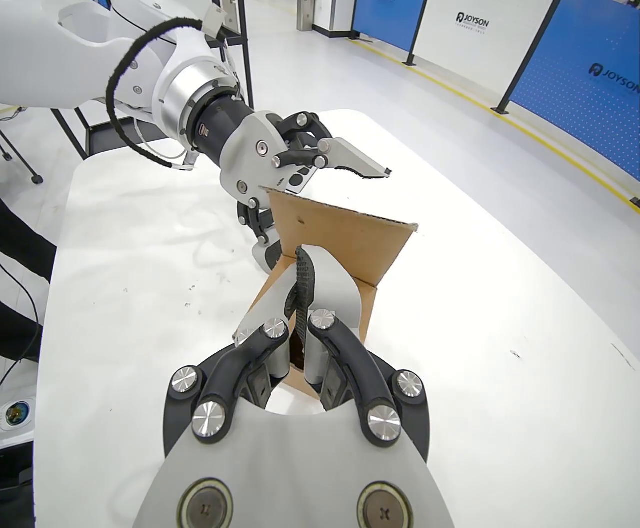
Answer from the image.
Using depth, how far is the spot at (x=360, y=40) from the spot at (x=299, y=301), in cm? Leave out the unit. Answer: 450
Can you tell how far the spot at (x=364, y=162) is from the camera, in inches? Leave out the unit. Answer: 6
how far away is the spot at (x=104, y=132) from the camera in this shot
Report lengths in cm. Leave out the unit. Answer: 109
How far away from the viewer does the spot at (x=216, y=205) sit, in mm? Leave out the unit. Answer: 352
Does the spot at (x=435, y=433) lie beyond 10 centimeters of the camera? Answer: yes
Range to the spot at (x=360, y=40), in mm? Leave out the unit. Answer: 3214
